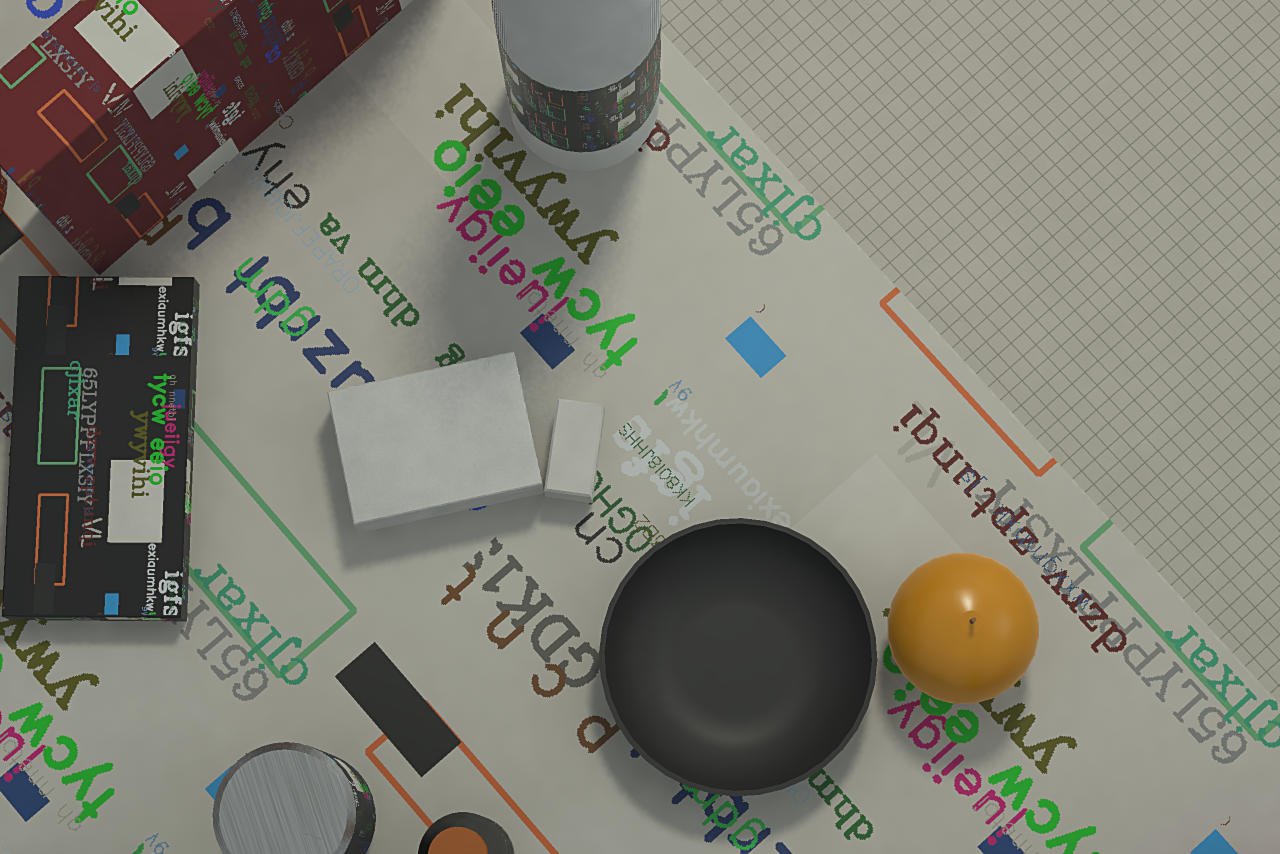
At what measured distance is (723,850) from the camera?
1.436 metres

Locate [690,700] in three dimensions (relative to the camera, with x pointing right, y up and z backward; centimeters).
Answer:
(2.8, -15.3, -144.6)

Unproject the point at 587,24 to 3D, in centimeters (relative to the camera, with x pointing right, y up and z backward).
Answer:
(-2.6, 19.7, -126.4)

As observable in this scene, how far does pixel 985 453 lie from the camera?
147.4 cm

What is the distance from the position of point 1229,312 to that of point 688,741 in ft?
3.282

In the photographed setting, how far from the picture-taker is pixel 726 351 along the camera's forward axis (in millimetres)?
1484

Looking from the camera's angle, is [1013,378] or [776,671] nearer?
[776,671]

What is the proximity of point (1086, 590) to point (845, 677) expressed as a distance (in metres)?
0.148

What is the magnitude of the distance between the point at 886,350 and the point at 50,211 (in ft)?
1.552

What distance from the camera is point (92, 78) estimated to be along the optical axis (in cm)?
131.0

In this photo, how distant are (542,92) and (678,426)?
221 millimetres

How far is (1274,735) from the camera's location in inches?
56.94

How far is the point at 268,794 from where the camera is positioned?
1.332 m

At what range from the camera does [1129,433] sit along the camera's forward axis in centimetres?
224.6

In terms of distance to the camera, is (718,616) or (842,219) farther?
(842,219)

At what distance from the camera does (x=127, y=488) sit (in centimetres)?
144.9
